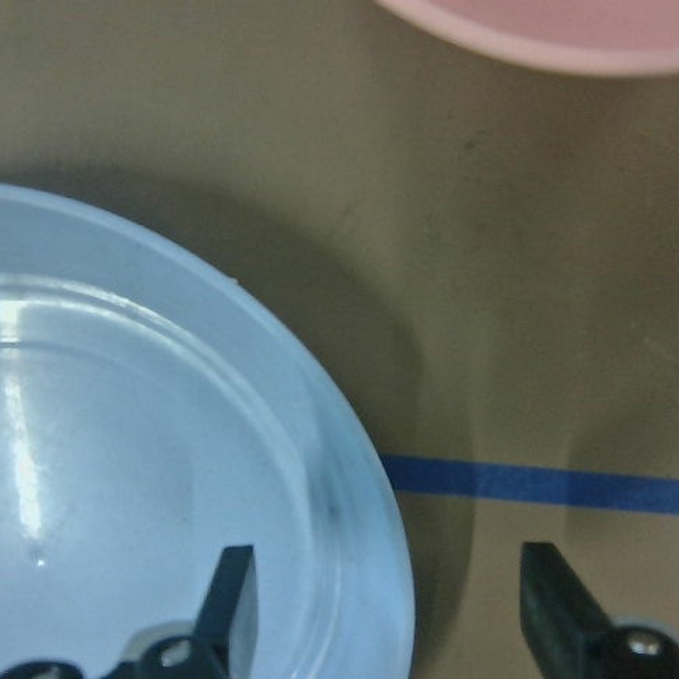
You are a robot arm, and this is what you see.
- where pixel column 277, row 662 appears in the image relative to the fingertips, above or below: Below
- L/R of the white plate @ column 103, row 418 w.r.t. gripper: Left
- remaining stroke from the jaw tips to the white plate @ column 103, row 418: 0.3 inches
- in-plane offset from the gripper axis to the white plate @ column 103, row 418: Left 2.8 inches and up 1.5 inches
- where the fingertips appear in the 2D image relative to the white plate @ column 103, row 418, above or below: Below
